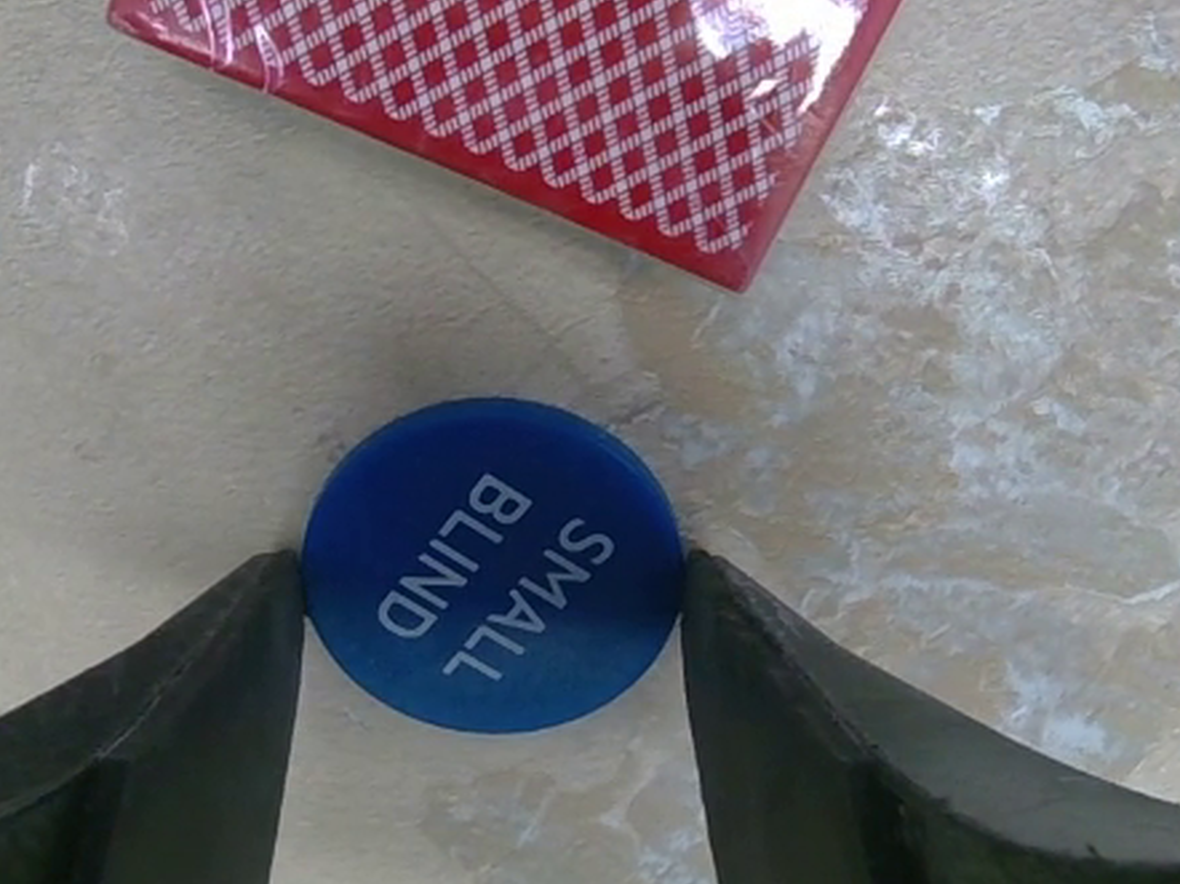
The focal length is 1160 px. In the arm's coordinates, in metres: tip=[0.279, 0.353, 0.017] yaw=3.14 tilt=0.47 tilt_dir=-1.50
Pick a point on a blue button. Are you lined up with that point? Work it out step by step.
Blue button: at (489, 532)
Going straight down, the gripper lands at: (484, 646)
Offset right in the picture ≈ 0.000 m
Offset up in the picture ≈ 0.017 m
Picture right, in the arm's axes = (cos(yaw), sin(yaw)) = (cos(3.14), sin(3.14)) = (-1.000, 0.002)
Picture up, in the arm's axes = (-sin(yaw), cos(yaw)) = (-0.002, -1.000)
Move = offset right × picture right + offset up × picture up = 0.000 × (-1.000, 0.002) + 0.017 × (-0.002, -1.000) = (0.000, -0.017) m
Target = tip + move = (0.279, 0.353) + (0.000, -0.017) = (0.279, 0.336) m
Distance to move = √(0.000² + (-0.017)²) = 0.017 m
Lined up (within 0.02 m)? 0.017 < 0.02, so yes
